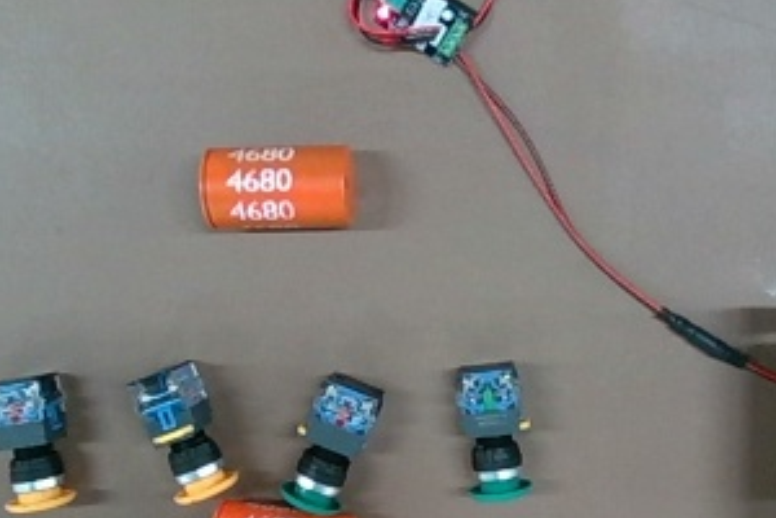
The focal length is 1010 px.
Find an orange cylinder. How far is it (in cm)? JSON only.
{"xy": [275, 185], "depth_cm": 54.5}
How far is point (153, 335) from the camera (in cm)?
60.2
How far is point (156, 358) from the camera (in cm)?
60.5
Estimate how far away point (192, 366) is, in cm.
59.2
